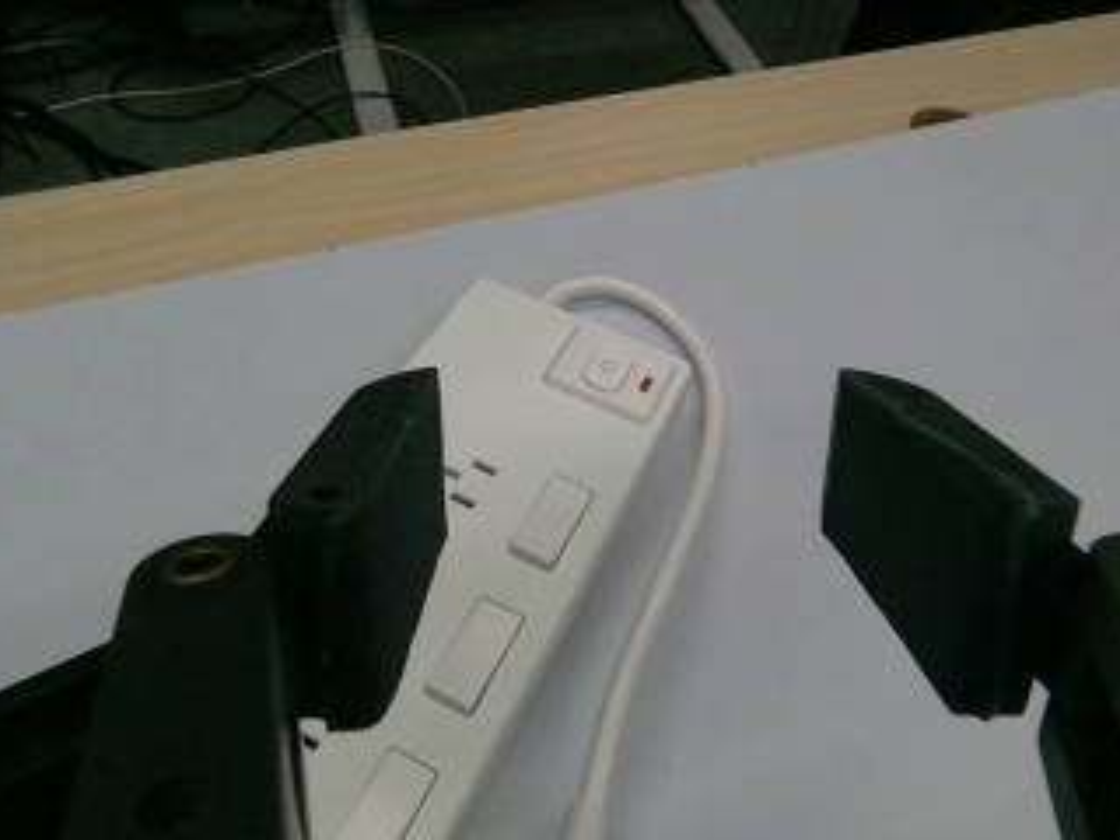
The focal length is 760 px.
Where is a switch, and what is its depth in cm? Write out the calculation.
Position in the image: (460, 673)
Opposite edges: (446, 705), (499, 606)
Apparent size = sqrt((499 - 446)^2 + (705 - 606)^2) = 112 px
Actual size: about 2.9 cm
Depth = focal length * actual size / apparent size = 760 * 2.9 / 112 = 19.7 cm
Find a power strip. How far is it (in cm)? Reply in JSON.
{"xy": [558, 393], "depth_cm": 25.1}
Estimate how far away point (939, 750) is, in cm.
21.7
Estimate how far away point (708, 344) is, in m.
0.299
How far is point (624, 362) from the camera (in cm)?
25.7
